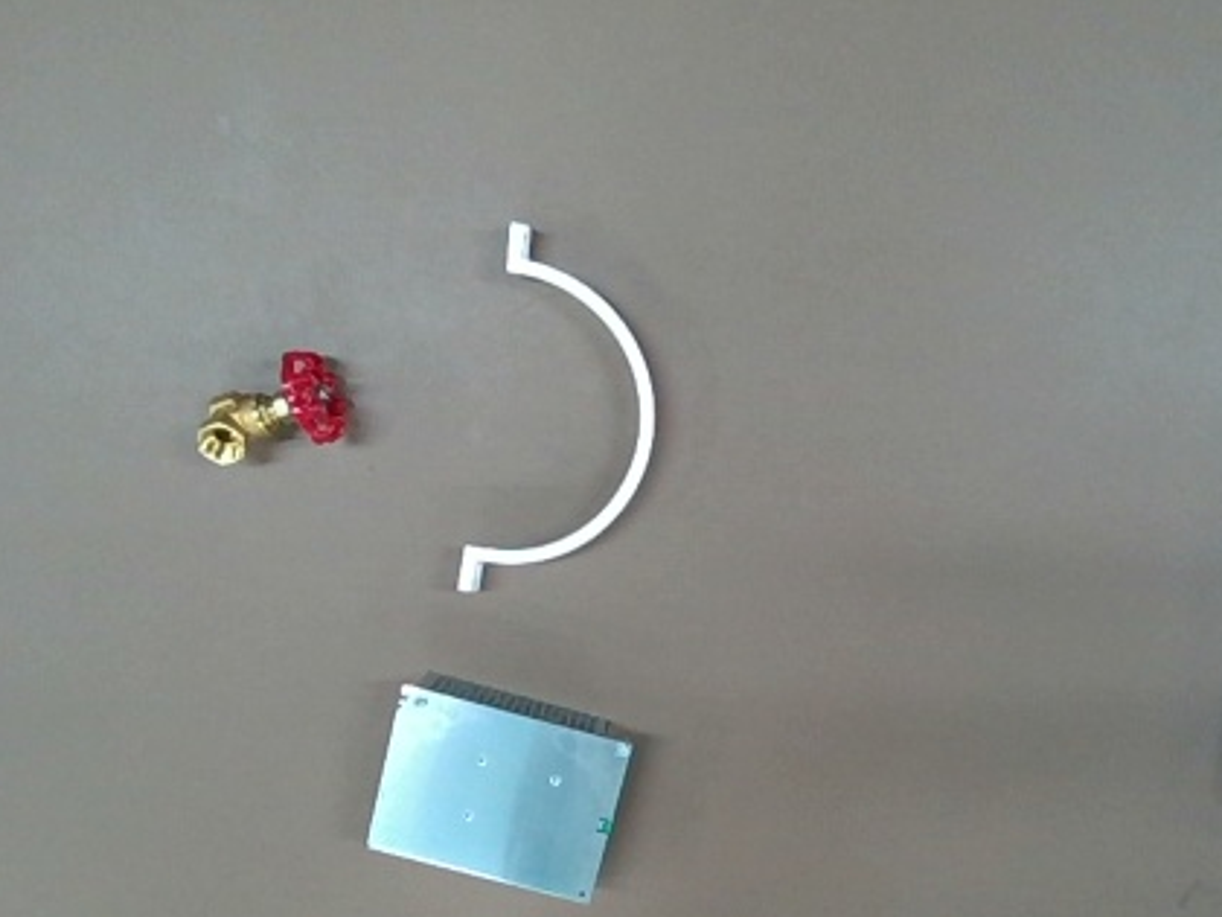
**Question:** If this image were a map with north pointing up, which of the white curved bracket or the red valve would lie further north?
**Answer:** The red valve

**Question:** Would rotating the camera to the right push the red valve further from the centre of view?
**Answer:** Yes

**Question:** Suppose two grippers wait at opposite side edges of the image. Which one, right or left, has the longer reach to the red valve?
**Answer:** Right

